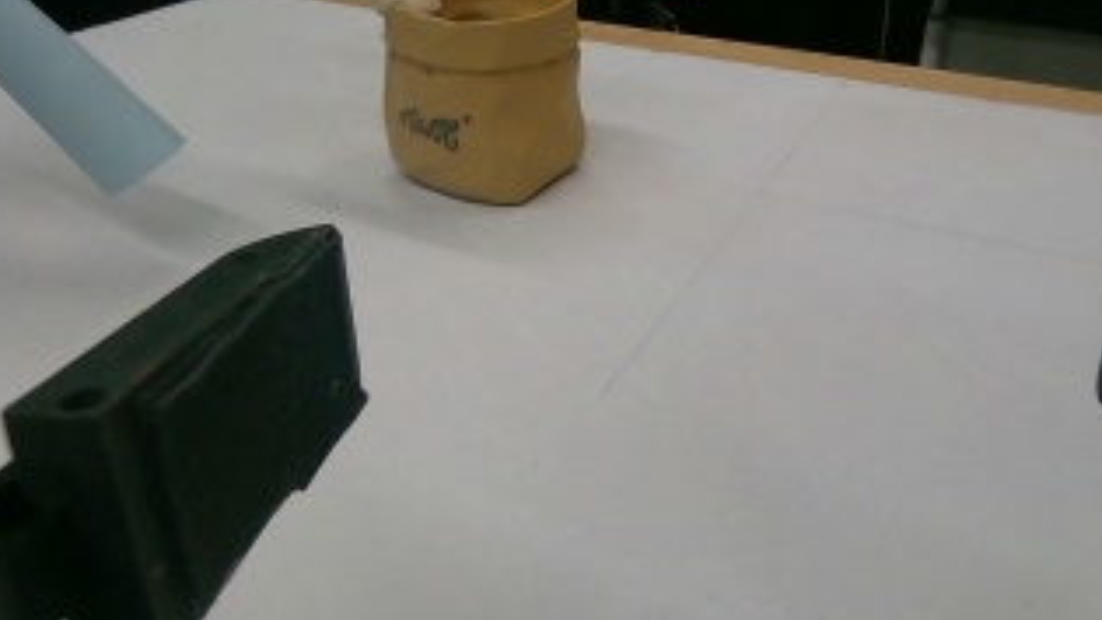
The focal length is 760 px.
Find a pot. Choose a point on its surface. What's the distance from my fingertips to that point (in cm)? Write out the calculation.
Where the fingertips would meet: at (723, 275), depth: about 11.2 cm
Pot: at (481, 92), depth: about 28.6 cm
Ahead = object depth - fingertip depth = 28.6 - 11.2 = 17.4 cm
Right of the fingertips: about -7.7 cm
Down from the fingertips: about -5.8 cm
Distance = sqrt(ahead^2 + right^2 + down^2) = sqrt(17.4^2 + (-7.7)^2 + (-5.8)^2) = 19.9 cm
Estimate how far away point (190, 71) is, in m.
0.456
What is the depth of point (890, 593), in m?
0.164
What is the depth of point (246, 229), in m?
0.298
